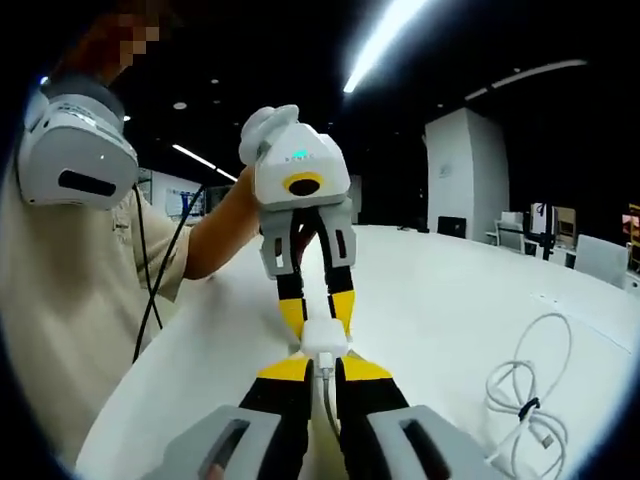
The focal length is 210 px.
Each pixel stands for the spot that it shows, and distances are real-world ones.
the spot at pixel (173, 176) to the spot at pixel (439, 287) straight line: 599.4 centimeters
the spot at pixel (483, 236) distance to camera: 228.9 centimeters
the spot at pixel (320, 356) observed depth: 12.0 centimeters
